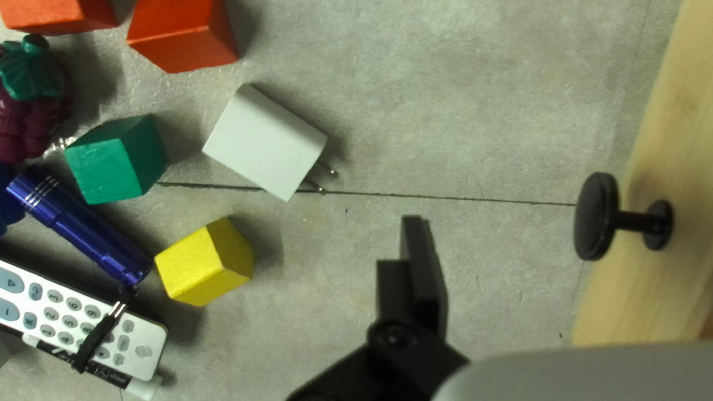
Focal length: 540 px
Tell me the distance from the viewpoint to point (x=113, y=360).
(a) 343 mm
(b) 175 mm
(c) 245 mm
(a)
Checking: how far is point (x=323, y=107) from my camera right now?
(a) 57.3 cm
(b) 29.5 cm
(b)
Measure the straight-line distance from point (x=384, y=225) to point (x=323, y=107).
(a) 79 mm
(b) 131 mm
(a)
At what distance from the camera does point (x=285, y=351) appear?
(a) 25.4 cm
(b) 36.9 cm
(b)
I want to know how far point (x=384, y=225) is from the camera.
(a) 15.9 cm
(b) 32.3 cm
(b)
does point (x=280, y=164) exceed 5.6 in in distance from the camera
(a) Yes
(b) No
(a)
